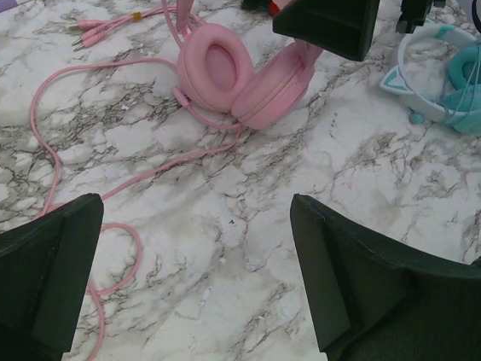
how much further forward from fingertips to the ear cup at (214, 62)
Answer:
0.27 m.
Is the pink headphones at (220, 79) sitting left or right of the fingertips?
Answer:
Right.
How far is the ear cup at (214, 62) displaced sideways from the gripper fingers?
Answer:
0.01 m to the right.
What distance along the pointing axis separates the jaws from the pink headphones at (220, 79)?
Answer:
0.26 m.
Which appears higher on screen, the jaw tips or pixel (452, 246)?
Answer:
The jaw tips.
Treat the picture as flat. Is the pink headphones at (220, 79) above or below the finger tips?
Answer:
Above.
